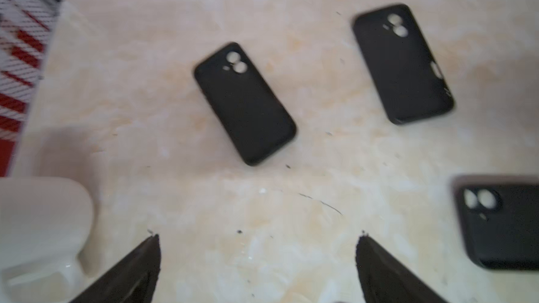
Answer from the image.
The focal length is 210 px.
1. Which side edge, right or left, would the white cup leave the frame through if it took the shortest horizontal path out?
left
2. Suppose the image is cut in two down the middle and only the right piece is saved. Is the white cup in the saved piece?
no
